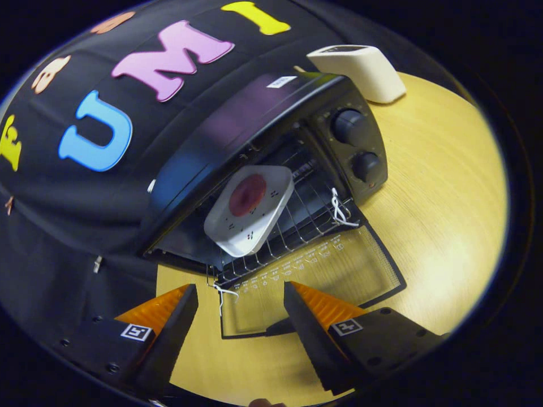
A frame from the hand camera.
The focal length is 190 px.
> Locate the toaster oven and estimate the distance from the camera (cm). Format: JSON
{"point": [264, 124], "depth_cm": 12.9}
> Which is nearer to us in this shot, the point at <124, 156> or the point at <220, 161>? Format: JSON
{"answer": "point at <220, 161>"}
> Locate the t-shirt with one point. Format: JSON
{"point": null}
